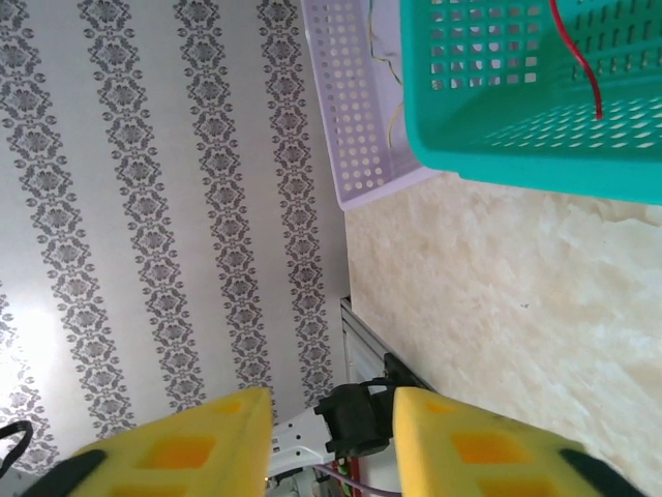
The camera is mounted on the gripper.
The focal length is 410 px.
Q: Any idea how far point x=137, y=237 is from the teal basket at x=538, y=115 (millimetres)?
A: ~644 mm
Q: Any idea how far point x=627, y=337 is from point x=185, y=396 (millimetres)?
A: ~749 mm
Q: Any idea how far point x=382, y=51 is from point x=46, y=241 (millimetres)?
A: ~595 mm
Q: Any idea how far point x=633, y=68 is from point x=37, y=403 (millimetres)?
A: ~916 mm
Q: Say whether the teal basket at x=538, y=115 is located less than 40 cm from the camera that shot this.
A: Yes
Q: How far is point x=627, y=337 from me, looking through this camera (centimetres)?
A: It's about 27.2 cm away.
